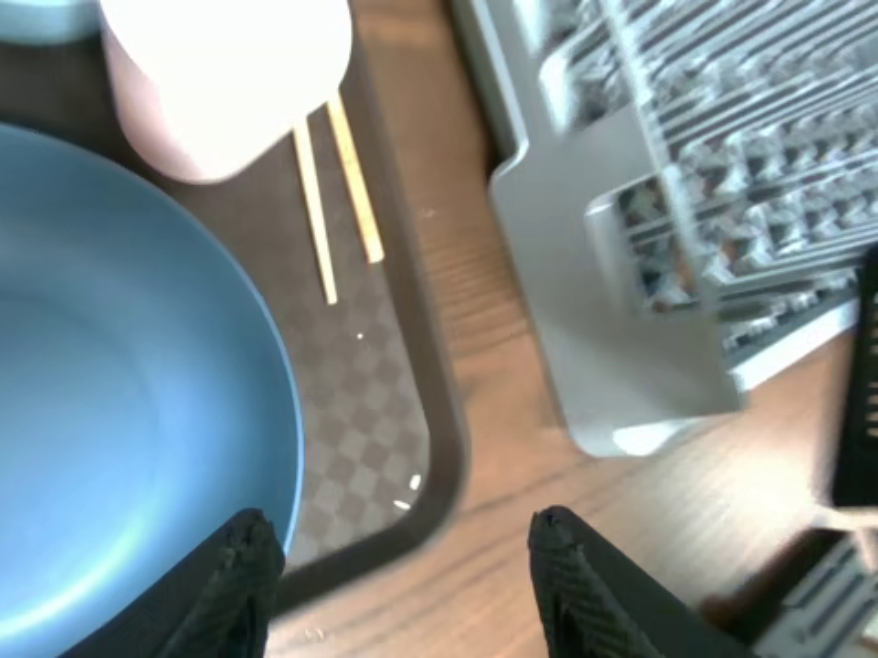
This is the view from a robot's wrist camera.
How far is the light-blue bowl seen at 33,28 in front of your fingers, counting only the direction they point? Approx. 0.176 meters
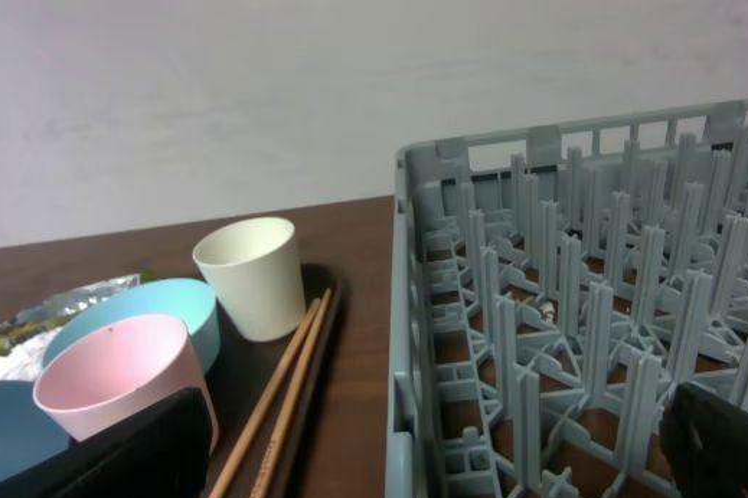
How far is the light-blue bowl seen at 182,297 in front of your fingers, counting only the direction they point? Approx. 0.265 meters
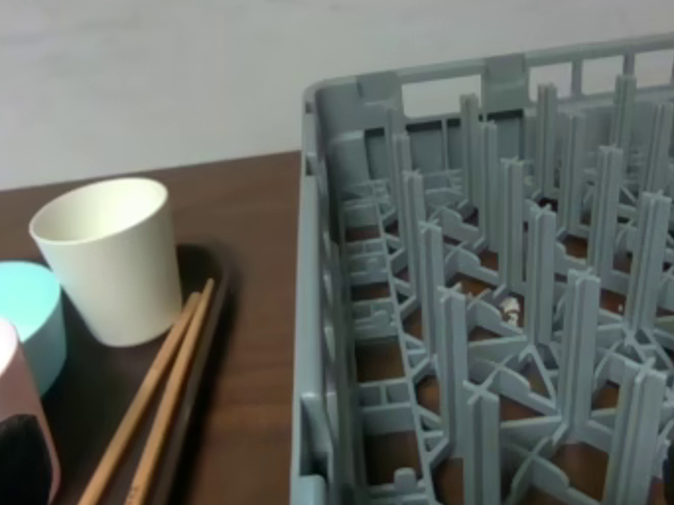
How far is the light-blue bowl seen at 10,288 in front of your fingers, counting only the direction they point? Approx. 0.265 meters
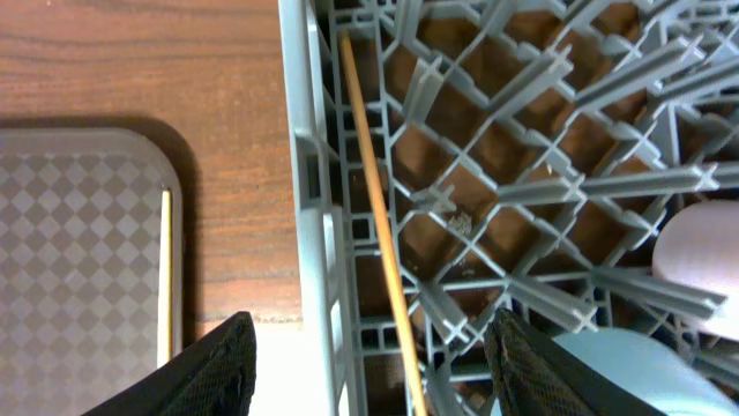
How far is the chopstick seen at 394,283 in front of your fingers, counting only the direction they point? Approx. 0.081 meters
